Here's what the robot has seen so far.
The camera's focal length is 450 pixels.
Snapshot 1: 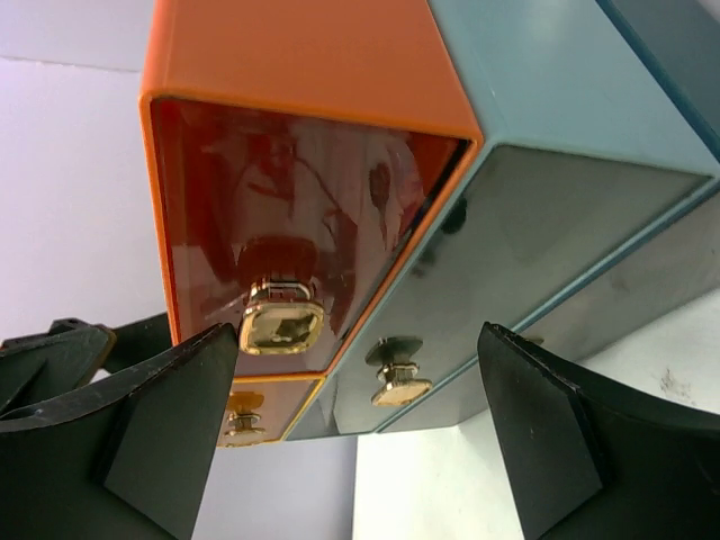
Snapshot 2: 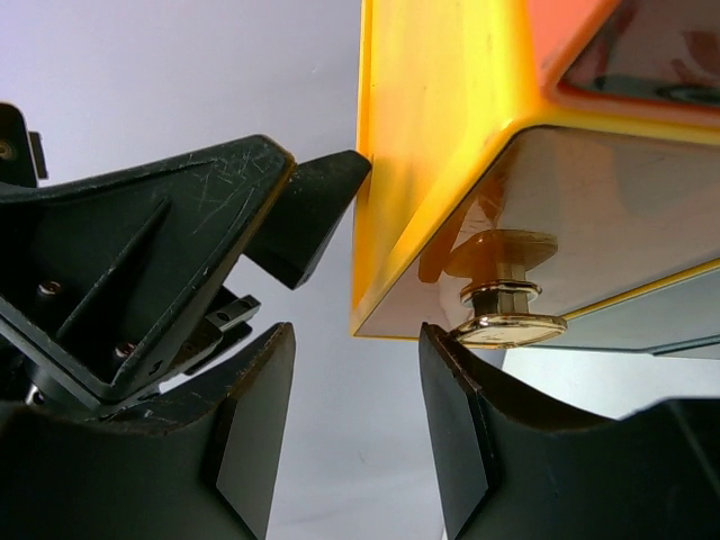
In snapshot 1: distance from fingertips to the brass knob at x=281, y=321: 2.5 centimetres
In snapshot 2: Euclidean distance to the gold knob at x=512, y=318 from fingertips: 5.2 centimetres
